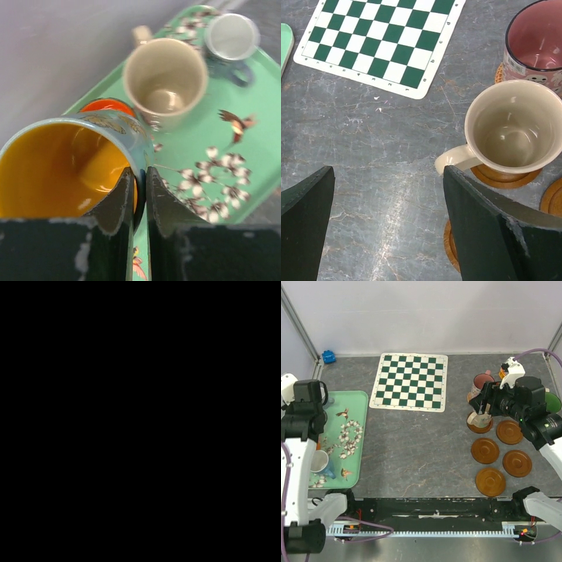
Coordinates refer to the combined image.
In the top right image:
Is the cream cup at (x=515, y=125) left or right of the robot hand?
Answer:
Right
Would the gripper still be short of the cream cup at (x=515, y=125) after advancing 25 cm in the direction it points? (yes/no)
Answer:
No
